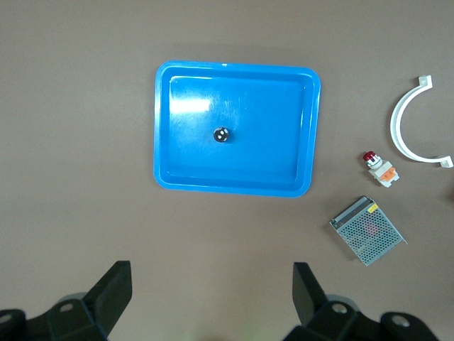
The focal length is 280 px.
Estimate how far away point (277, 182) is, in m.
0.609
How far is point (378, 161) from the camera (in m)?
0.571
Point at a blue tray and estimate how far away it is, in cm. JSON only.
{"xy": [235, 124], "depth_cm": 59.2}
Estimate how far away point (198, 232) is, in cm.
63.6
